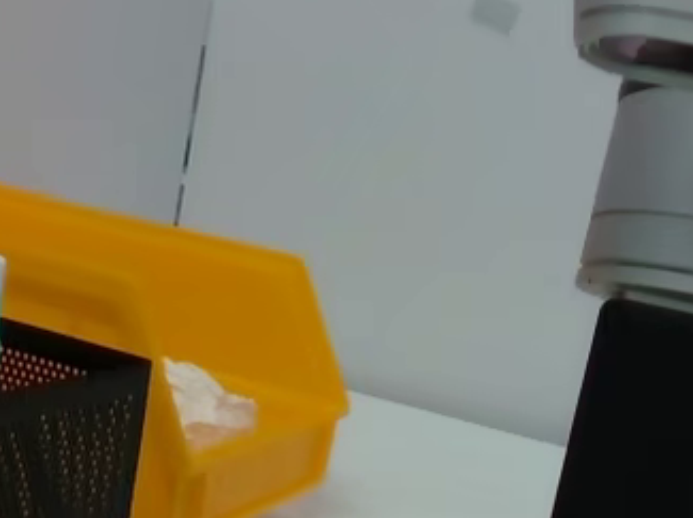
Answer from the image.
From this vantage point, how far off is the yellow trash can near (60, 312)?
46.4 cm.
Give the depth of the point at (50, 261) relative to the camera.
46.1 cm, roughly.
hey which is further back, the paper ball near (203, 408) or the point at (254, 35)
I'd go with the point at (254, 35).
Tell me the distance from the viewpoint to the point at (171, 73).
Roughly 86.8 cm from the viewpoint.
